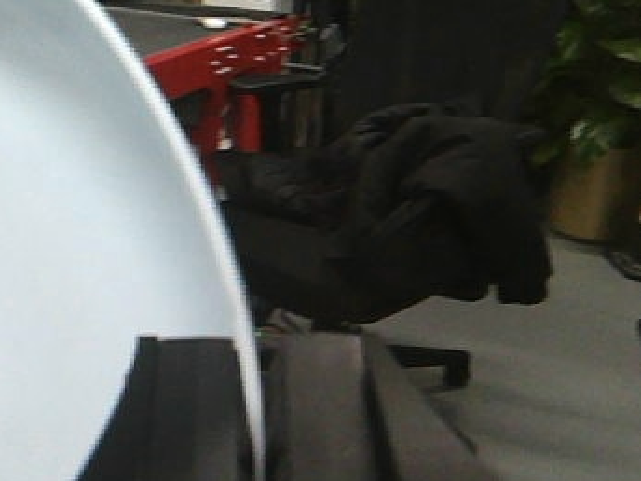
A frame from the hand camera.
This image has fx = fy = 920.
How far away does pixel (133, 444) sit from the point where this was shot? Approx. 0.09 metres
Checking: how far is pixel (323, 168) from my camera right now? Approx. 1.94 metres
Determine the distance from pixel (343, 168) to pixel (258, 178). Approx. 0.19 metres
